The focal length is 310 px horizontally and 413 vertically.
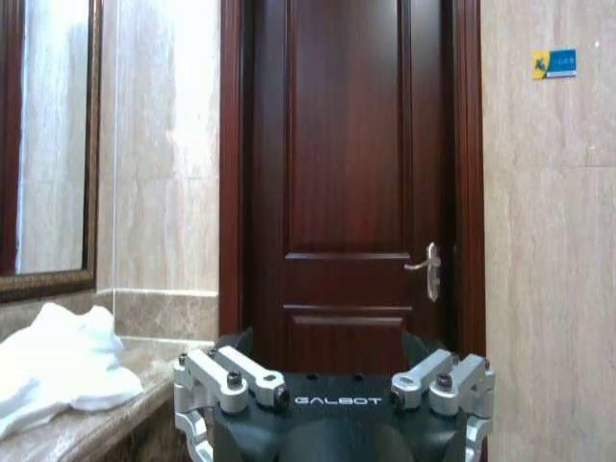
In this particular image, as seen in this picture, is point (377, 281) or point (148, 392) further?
point (377, 281)

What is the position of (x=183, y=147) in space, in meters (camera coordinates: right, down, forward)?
(-0.436, -0.219, 1.062)

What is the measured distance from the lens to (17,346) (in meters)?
0.57

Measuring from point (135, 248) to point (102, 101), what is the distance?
384 millimetres

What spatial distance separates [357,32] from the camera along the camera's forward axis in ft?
3.62

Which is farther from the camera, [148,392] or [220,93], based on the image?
[220,93]

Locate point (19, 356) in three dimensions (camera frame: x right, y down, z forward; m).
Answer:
(-0.523, 0.165, 0.561)

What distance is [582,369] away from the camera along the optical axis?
2.974 feet

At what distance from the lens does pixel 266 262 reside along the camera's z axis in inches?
43.61

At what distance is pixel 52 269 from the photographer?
1.07m

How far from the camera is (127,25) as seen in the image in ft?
3.61

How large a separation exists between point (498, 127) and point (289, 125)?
0.67 meters

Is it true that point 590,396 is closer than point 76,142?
Yes

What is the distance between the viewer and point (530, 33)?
37.51 inches

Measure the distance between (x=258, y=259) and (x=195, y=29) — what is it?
630 mm

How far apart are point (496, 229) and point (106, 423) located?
1025 millimetres

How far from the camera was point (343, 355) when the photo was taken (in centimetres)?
107.1
